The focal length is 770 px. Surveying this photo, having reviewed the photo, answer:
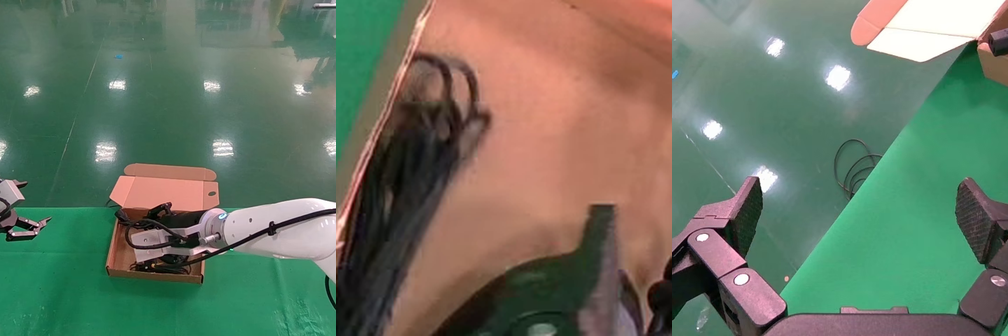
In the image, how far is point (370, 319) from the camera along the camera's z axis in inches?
10.06

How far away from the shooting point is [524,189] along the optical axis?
29.7cm

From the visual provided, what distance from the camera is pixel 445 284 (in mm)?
282

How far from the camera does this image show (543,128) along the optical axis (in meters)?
0.300

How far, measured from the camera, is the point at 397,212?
26.3 centimetres

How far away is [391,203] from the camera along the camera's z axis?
0.264m

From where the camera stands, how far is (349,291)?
255 millimetres

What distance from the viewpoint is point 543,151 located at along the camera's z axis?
0.985 feet
